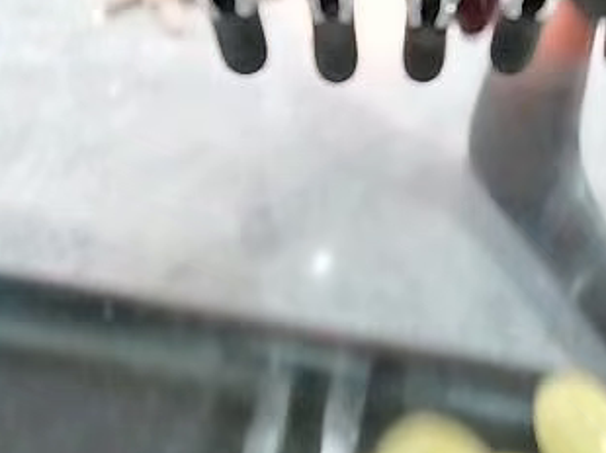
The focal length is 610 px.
Between the spot at pixel (198,399) and the spot at pixel (2,297), which is nearer the lens? Use a full sentence. Answer: Between the spot at pixel (2,297) and the spot at pixel (198,399), the one closer to the camera is the spot at pixel (198,399).
How far from the camera would you say the spot at pixel (370,364) is (centimetres)? Use a full sentence. Answer: The distance from the camera to the spot at pixel (370,364) is 20.5 centimeters.
In three-dimensional space, how far apart are the spot at pixel (45,403) and the spot at pixel (370,364) (centimetres)? Use a full sentence. Answer: Between the spot at pixel (45,403) and the spot at pixel (370,364), the distance is 10.1 centimeters.
Depth estimate for the spot at pixel (45,403), please. Use centimetres. Use a full sentence. Answer: In this image, the depth of the spot at pixel (45,403) is roughly 20.1 centimeters.
Estimate the distance between the camera and the spot at pixel (40,432). Use centimetres. Use a full sentence. Answer: The z-distance from the camera to the spot at pixel (40,432) is 19.4 centimeters.
